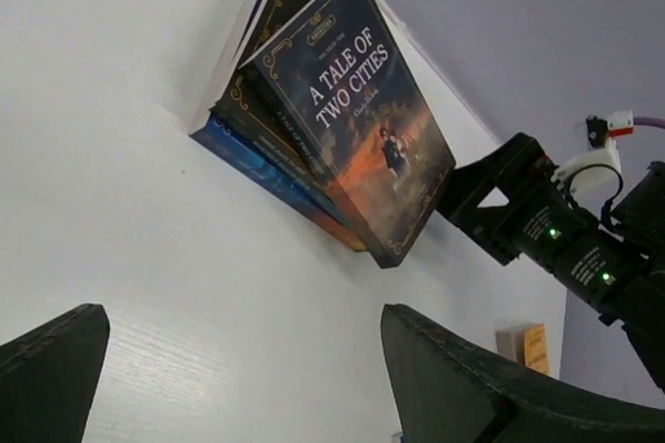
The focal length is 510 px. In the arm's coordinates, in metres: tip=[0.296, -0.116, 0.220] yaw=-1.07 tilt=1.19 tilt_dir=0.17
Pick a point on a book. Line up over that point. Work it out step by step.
Book: pixel (332, 75)
Where the gripper would land: (37, 336)
Error right in the image ≈ 0.177 m
Error up in the image ≈ 0.201 m
Image right, in the arm's axes = (cos(yaw), sin(yaw)) = (cos(-1.07), sin(-1.07)) = (0.480, -0.877)
Image up, in the arm's axes = (-sin(yaw), cos(yaw)) = (0.877, 0.480)
Move = error right × image right + error up × image up = 0.177 × (0.480, -0.877) + 0.201 × (0.877, 0.480) = (0.261, -0.059) m
Target = tip + move = (0.296, -0.116) + (0.261, -0.059) = (0.557, -0.175) m
Distance to move = √(0.261² + (-0.059)²) = 0.268 m
Lined up before the move (within 0.02 m)? 0.268 ≥ 0.02, so no
